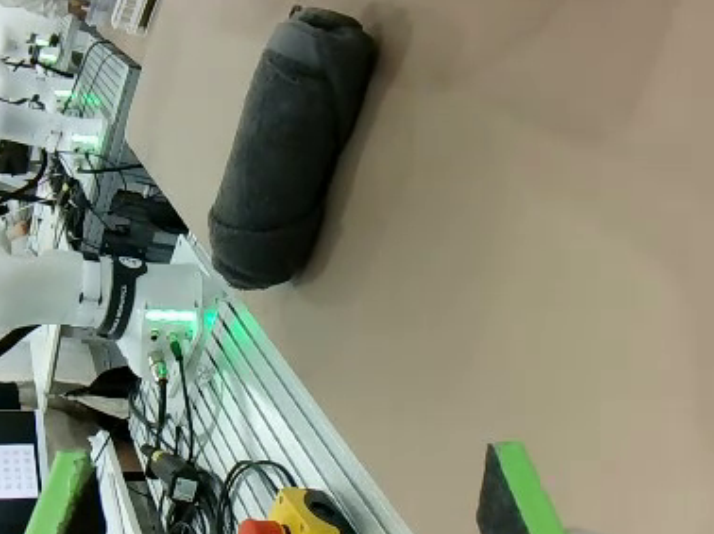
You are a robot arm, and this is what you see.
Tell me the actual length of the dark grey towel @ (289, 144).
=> 21.3 centimetres
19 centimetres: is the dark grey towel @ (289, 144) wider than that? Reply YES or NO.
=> NO
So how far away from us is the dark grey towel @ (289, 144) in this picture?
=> 46.8 centimetres
